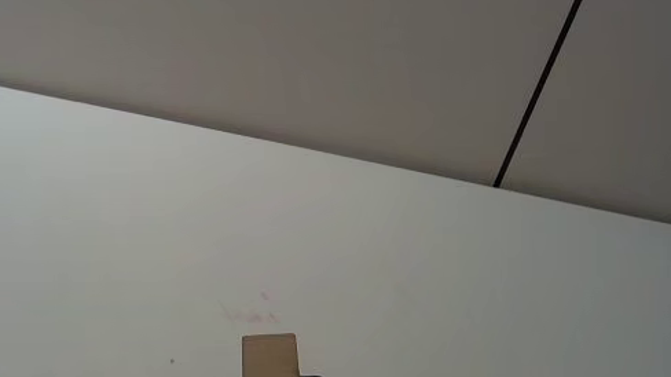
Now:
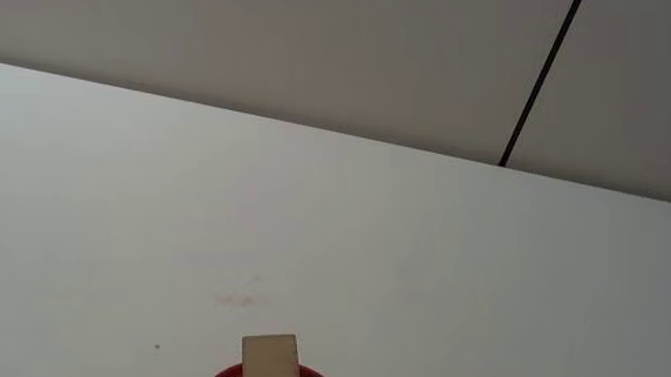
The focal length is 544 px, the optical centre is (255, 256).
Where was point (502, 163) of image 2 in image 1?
[497, 183]
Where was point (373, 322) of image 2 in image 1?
[373, 337]
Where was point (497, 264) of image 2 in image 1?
[493, 281]
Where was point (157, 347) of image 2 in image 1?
[164, 360]
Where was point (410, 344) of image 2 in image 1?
[409, 358]
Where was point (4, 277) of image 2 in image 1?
[17, 293]
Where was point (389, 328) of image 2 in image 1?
[389, 342]
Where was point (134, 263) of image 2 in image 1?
[141, 280]
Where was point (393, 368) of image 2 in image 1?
out of view
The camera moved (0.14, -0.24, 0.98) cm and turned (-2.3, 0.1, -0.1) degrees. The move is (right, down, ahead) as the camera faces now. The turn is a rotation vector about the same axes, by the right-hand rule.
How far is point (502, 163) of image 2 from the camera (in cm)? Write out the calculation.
Match in image 1: (497, 183)
Lens distortion: small
Corrected for the turn = (497, 183) rotated by (2.3, -0.1, 0.1) degrees = (498, 161)
Parallax in x = 498 - 502 = -4 px, too small to triangulate
Depth by eye ≈ 39.4 cm
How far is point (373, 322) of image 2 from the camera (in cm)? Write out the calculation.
Match in image 1: (373, 337)
Lens distortion: small
Corrected for the turn = (373, 337) rotated by (2.3, -0.1, 0.1) degrees = (371, 315)
Parallax in y = 315 - 322 = -7 px, too small to triangulate
Depth by eye ≈ 26.4 cm
